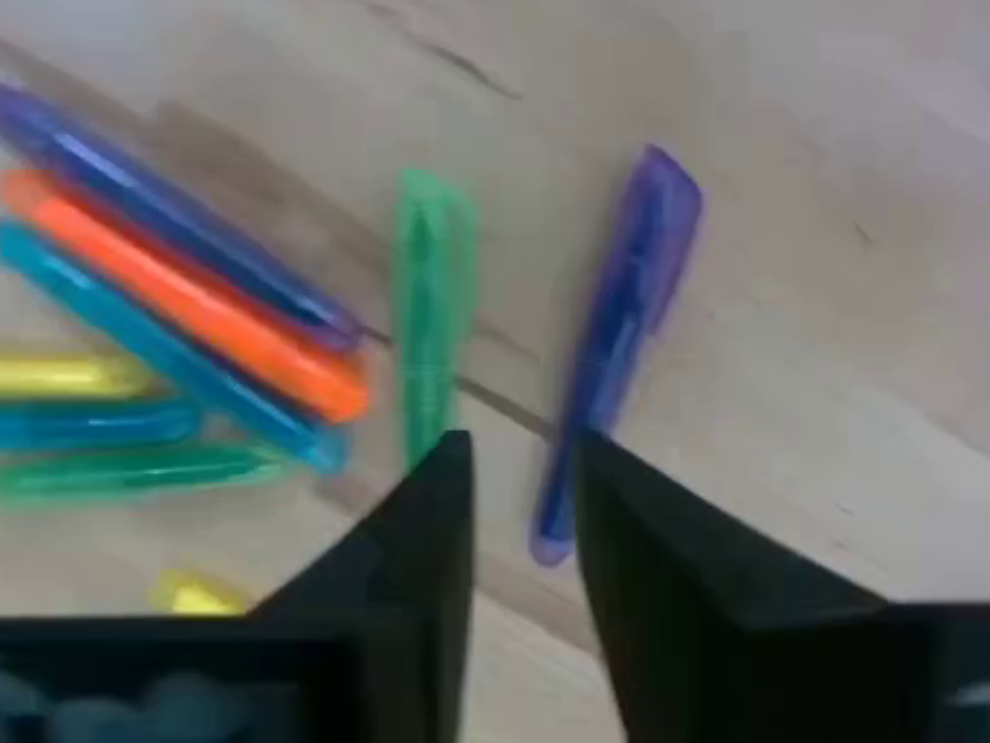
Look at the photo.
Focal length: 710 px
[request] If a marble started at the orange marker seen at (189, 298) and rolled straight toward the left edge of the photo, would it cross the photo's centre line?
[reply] no
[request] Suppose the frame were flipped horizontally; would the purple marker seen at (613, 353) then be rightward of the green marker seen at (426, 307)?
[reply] no
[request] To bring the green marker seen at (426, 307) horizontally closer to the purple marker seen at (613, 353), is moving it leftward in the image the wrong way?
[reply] yes
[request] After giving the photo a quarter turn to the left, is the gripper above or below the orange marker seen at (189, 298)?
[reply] above
